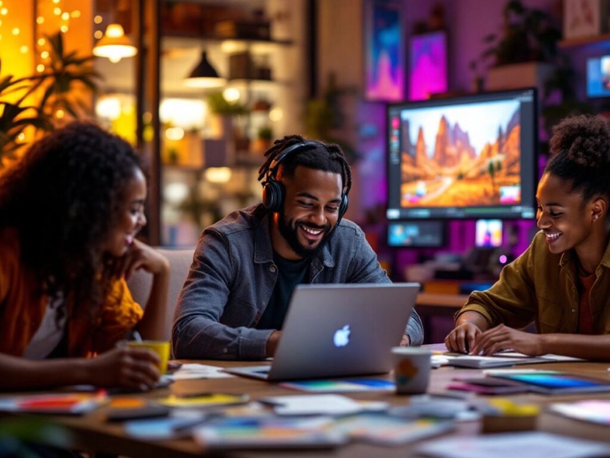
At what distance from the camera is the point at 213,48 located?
7106 millimetres

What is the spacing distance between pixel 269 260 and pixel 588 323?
80cm

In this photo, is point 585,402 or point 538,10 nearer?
point 585,402

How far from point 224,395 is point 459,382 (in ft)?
1.47

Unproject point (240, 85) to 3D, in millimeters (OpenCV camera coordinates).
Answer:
(-470, -1047, 7051)

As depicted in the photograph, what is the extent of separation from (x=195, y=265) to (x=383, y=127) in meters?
4.49

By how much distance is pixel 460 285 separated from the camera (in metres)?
4.28

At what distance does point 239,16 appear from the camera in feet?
24.0

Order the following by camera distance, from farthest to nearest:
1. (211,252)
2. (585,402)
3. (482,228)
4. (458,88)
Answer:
(458,88) > (482,228) > (211,252) > (585,402)

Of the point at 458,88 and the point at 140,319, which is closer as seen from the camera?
the point at 140,319

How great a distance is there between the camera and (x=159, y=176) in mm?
6383

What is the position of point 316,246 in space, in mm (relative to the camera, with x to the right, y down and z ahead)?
(28, 42, 2369)

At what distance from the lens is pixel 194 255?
2.34 m

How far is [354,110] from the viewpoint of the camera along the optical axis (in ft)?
21.2

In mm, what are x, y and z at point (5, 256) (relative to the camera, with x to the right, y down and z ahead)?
(-528, 49, 1705)

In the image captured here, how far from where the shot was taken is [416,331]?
2303mm

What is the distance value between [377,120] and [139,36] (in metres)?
1.69

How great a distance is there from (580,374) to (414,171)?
2632mm

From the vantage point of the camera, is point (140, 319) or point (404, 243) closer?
point (140, 319)

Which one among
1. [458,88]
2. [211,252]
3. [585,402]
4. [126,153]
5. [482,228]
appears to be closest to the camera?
[585,402]

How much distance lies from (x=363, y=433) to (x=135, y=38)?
5179 millimetres

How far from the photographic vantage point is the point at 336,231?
2523 millimetres

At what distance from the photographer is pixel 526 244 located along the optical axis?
527cm
